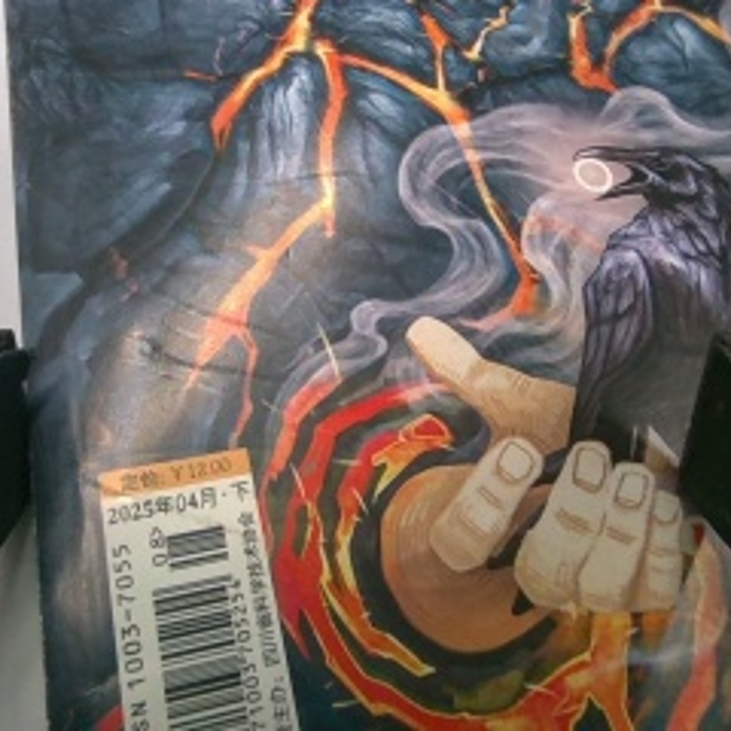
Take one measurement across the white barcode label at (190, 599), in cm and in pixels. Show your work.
True size ≈ 1.9 cm
Endpoints: (113, 611), (273, 588)
Apparent size = √((273 − 113)² + (611 − 588)²) = 162 px
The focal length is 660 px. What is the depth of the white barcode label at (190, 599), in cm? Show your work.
Distance = focal length × true size ÷ apparent size = 660 × 1.9 ÷ 162 = 7.7 cm
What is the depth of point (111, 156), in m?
0.099
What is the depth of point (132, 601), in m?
0.078
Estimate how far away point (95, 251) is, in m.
0.094
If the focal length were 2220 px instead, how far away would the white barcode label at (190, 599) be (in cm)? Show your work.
Distance = focal length × true size ÷ apparent size = 2220 × 1.9 ÷ 162 = 26.0 cm
